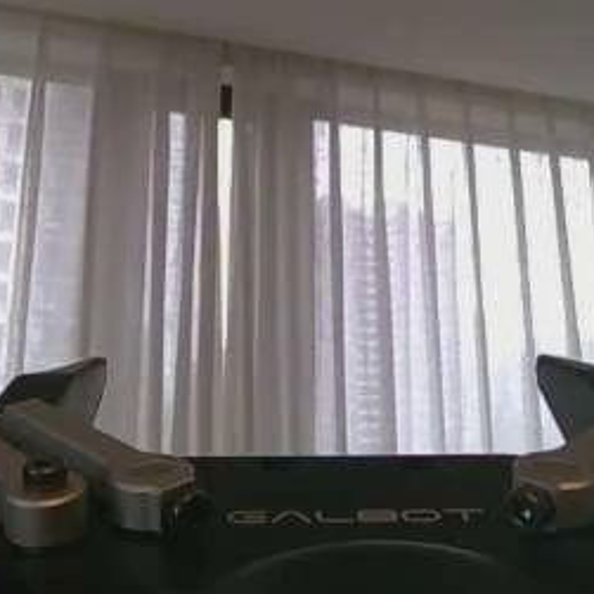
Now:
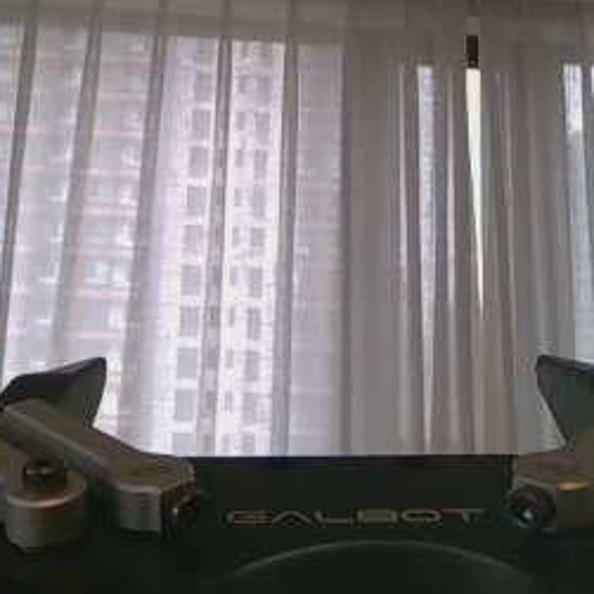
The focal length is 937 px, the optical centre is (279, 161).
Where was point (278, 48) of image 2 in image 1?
[24, 86]
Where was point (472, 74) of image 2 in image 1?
[224, 124]
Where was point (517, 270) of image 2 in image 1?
[261, 323]
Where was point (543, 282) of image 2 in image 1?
[286, 335]
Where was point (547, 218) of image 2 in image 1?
[292, 271]
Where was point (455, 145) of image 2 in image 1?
[205, 194]
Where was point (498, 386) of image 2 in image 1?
[238, 442]
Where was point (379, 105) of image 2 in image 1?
[129, 149]
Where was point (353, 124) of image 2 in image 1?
[101, 167]
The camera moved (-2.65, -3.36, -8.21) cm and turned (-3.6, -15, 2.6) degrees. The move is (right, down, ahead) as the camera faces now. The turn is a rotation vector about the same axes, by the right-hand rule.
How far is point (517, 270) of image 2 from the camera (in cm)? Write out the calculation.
Same point in image 1: (261, 323)
Lens distortion: small
Corrected for the turn = (261, 323) rotated by (3.6, 15, -2.6) degrees = (516, 262)
Disparity in y = 262 - 270 = -8 px, too small to triangulate
Depth ≈ 276.6 cm
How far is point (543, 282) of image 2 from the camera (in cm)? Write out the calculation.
Same point in image 1: (286, 335)
Lens distortion: small
Corrected for the turn = (286, 335) rotated by (3.6, 15, -2.6) degrees = (543, 274)
Disparity in y = 274 - 282 = -8 px, too small to triangulate
Depth ≈ 277.0 cm
